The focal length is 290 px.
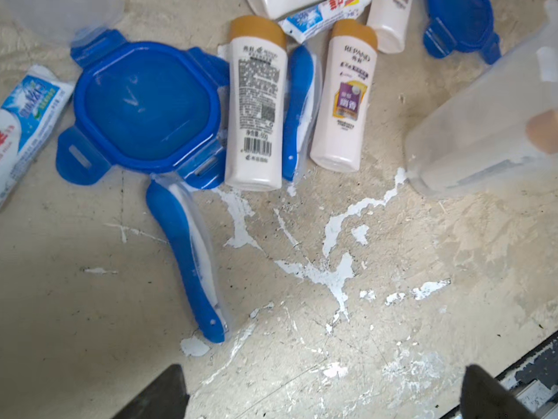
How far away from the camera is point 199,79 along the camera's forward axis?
0.715 ft

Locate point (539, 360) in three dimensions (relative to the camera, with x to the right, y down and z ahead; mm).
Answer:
(248, 135, 243)

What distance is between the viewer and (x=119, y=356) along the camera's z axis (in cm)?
19.3

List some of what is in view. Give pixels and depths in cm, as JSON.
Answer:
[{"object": "loose bottles", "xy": [254, 106], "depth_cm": 20.7}, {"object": "white bottle", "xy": [552, 131], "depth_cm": 13.3}]

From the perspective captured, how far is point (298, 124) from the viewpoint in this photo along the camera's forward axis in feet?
0.74

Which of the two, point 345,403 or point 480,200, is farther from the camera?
point 480,200

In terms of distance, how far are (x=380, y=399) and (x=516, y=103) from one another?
0.685 feet

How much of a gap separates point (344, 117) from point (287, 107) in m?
0.05

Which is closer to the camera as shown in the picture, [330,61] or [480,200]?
[330,61]

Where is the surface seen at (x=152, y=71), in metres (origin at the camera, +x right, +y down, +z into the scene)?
(-0.082, -0.087, 0.217)

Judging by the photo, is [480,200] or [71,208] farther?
[480,200]

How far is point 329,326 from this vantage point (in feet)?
0.71

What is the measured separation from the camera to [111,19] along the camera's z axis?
22.8 centimetres

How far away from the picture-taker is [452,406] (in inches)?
8.74

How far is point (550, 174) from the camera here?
0.29m

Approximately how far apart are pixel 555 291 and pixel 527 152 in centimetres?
20.9

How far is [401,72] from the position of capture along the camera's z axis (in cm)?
27.0

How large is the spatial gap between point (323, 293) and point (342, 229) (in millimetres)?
49
